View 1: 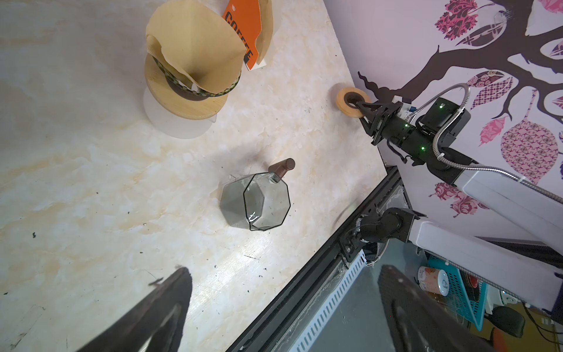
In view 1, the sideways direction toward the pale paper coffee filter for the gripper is left.
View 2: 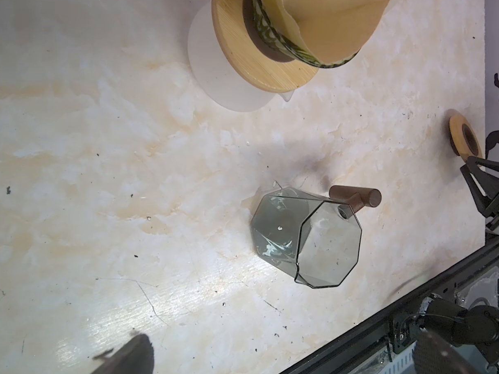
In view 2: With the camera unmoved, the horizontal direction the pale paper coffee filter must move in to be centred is left.
